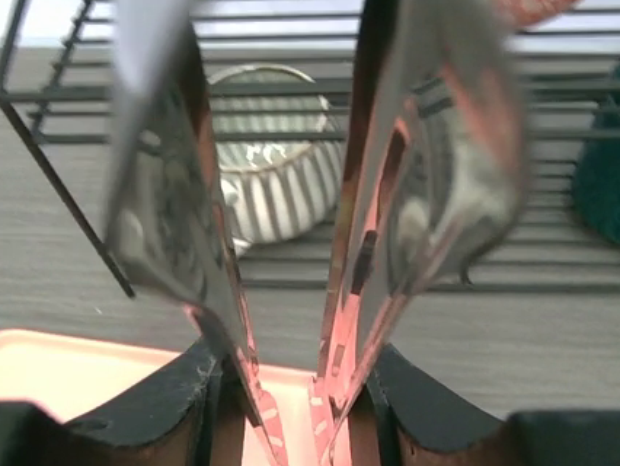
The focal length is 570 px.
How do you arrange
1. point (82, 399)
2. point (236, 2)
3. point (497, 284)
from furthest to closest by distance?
1. point (236, 2)
2. point (497, 284)
3. point (82, 399)

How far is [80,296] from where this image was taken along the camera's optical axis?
1.212ft

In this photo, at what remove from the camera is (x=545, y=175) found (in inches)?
15.41

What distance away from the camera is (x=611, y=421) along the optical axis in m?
0.04

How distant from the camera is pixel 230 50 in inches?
19.73

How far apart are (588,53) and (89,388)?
44.6 centimetres

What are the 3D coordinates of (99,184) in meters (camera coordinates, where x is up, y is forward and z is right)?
(0.036, 0.424, -0.156)

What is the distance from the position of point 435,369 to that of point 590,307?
0.10m

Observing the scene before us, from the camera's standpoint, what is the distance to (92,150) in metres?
0.45

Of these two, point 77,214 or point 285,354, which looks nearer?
point 77,214

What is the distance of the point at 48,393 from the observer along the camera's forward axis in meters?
0.33

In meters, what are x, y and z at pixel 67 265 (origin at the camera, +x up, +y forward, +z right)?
(-0.022, 0.384, -0.164)

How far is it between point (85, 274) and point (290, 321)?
0.474 ft

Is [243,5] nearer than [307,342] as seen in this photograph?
No

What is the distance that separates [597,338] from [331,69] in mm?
288

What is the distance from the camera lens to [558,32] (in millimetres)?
461

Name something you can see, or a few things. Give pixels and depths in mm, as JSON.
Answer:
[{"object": "tray", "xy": [58, 370], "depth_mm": 337}]

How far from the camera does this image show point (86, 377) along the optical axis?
0.33m
